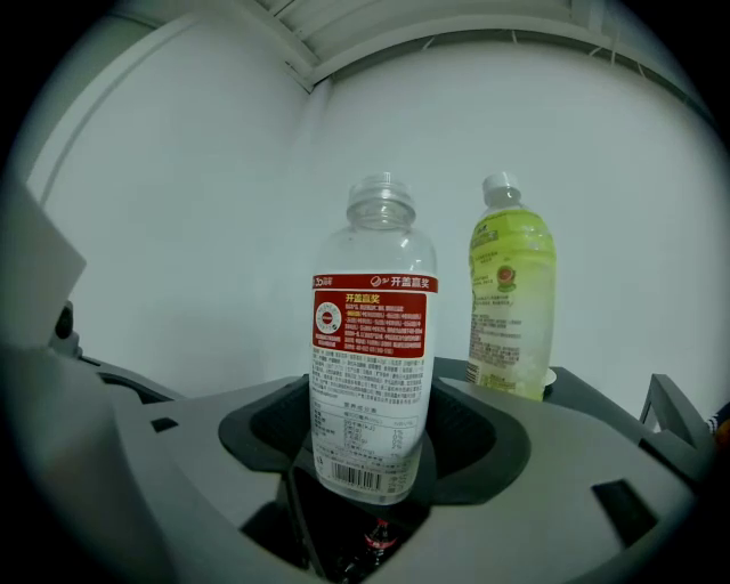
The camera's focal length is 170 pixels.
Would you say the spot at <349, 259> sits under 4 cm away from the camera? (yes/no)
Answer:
no
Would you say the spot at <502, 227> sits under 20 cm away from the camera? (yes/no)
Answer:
yes
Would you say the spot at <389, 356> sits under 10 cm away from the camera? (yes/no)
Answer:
yes
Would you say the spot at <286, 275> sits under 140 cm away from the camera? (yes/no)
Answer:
yes
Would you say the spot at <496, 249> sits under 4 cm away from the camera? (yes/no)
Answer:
no
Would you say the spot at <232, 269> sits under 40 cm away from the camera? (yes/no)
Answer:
no
